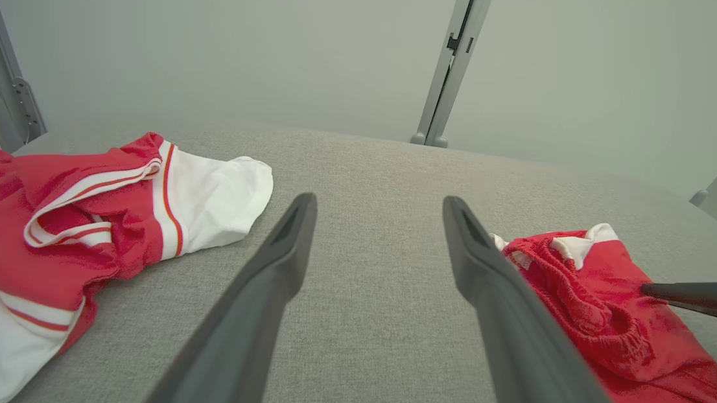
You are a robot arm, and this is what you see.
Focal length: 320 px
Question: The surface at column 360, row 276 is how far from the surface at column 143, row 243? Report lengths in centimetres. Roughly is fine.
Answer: around 16 centimetres

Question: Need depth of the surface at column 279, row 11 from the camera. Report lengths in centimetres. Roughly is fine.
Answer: around 67 centimetres

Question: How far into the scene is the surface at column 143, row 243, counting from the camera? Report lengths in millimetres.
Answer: around 230 millimetres

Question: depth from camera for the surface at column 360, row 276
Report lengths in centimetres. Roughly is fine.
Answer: around 27 centimetres

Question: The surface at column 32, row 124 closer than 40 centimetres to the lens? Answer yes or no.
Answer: no

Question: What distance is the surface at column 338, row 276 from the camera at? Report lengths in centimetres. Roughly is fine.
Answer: around 26 centimetres

